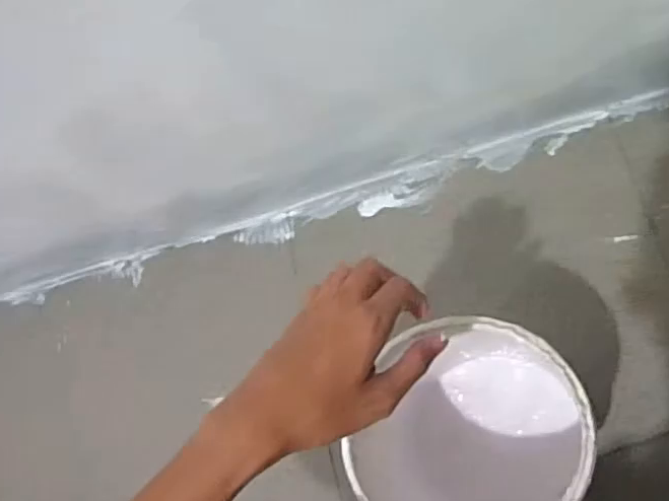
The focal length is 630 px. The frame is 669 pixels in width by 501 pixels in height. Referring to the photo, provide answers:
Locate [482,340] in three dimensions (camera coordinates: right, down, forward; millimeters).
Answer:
(141, 90, 600)

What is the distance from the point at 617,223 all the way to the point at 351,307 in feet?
1.296

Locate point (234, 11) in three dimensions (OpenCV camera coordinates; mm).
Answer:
(-94, -197, 505)

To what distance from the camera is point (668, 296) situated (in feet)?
1.880

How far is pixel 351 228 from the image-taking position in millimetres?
735

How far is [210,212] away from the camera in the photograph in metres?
0.742

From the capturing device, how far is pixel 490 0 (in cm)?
49.0

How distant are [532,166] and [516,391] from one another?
25.3 centimetres

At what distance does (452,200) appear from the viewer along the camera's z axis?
696 mm

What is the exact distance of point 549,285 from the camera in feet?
2.055

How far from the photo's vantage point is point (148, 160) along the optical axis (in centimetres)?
65.0

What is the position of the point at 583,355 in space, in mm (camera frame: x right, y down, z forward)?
(244, 111, 589)

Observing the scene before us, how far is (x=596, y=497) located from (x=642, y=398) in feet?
0.367

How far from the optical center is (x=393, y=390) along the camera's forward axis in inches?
13.65

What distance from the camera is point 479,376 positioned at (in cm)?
60.3
